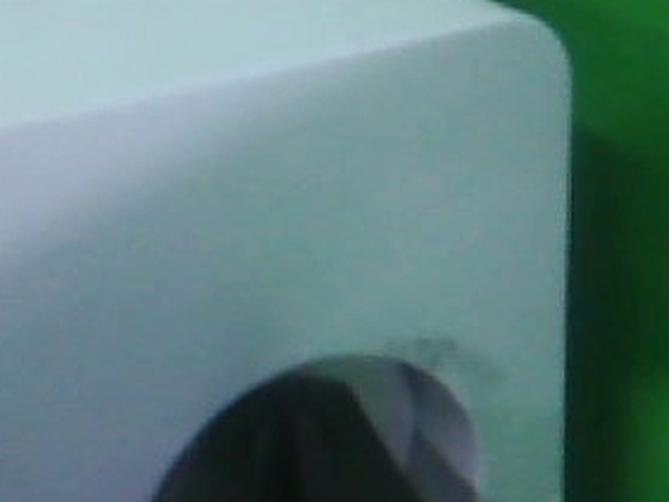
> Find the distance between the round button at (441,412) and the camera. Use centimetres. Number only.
12.0
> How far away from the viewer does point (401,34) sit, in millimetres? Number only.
104
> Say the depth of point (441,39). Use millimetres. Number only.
104
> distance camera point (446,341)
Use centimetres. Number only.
11.5
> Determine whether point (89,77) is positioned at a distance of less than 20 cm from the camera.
Yes.
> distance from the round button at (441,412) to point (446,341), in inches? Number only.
0.3
